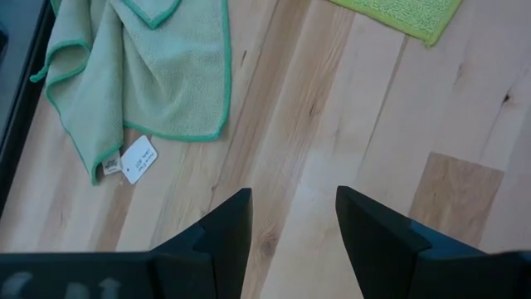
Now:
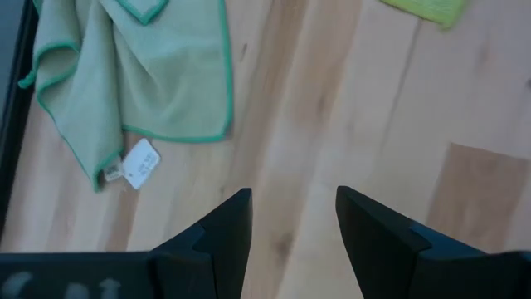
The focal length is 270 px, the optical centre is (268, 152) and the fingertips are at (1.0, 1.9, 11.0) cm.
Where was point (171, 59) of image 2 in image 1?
[175, 61]
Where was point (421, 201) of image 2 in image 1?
[403, 206]
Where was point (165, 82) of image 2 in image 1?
[168, 83]
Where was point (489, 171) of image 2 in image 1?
[465, 179]
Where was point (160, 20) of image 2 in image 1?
[168, 25]
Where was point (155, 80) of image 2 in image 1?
[158, 80]
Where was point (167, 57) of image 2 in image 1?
[171, 60]
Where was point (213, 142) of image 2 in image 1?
[208, 142]
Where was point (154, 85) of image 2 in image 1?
[157, 86]
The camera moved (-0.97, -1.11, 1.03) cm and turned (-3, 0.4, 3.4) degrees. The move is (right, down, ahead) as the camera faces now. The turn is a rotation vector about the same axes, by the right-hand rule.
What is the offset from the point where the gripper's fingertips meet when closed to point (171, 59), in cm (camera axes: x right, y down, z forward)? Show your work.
Match in image 1: (175, 61)
Lens distortion: small
With the camera's turn undone = (175, 61) rotated by (3, -0.4, -3.4) degrees = (165, 51)
Disparity in y = 51 - 59 = -8 px, too small to triangulate
Depth ≈ 26.6 cm
Right of the camera = (x - centre x) * depth / focal length = (171 - 268) * 26.6 / 270 = -9.6 cm
Down from the camera = (y - centre y) * depth / focal length = (59 - 152) * 26.6 / 270 = -9.2 cm
Offset = (right, down, depth) - fingertips = (-9.6, -9.2, 26.6) - (1.0, 1.9, 11.0) = (-10.6, -11.1, 15.6) cm
Between the fingers? no
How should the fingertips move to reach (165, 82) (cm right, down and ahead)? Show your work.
Match in image 1: (168, 83)
Lens distortion: small
With the camera's turn undone = (168, 83) rotated by (3, -0.4, -3.4) degrees = (160, 74)
Disparity in y = 74 - 82 = -8 px, too small to triangulate
Depth ≈ 27.0 cm
Right of the camera = (x - centre x) * depth / focal length = (165 - 268) * 27.0 / 270 = -10.3 cm
Down from the camera = (y - centre y) * depth / focal length = (82 - 152) * 27.0 / 270 = -7.0 cm
Offset = (right, down, depth) - fingertips = (-10.3, -7.0, 27.0) - (1.0, 1.9, 11.0) = (-11.3, -8.9, 16.0) cm
Between the fingers? no
